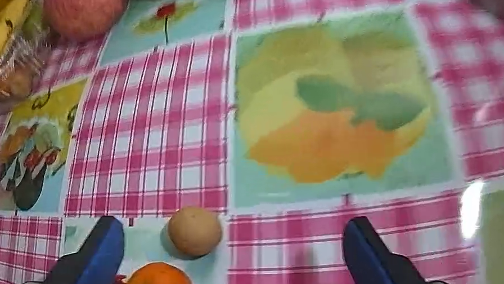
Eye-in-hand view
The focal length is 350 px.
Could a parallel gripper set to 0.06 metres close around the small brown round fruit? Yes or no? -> yes
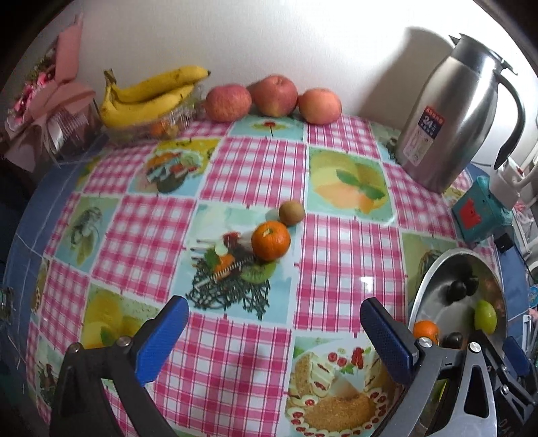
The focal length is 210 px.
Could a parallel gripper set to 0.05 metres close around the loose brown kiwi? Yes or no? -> yes
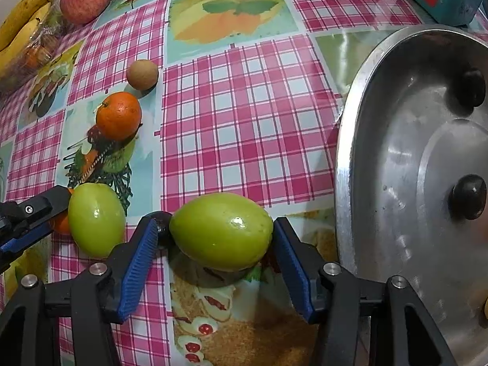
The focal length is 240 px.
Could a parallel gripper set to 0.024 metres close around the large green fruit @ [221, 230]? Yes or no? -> no
